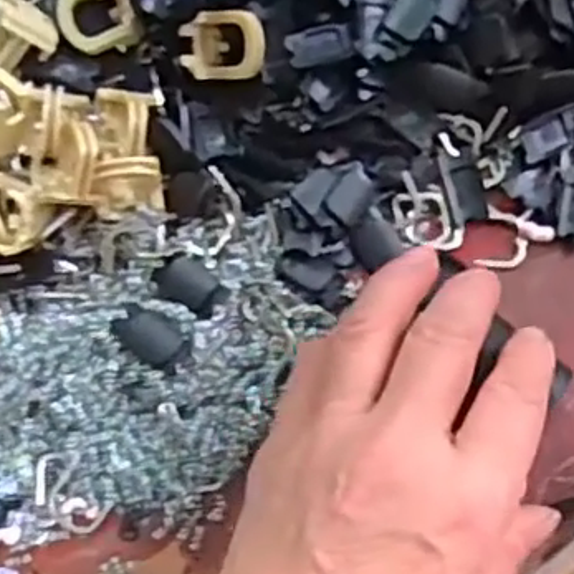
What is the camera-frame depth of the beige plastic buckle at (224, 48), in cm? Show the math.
Edges: (179, 36), (265, 36)
Physical size parallel to the image plane ≈ 2.8 cm
Size in the image = 265 − 179 = 86 px
Focal length ≈ 950 px
Distance = focal length × physical size ÷ size in the image = 950 × 2.8 ÷ 86 = 30.9 cm
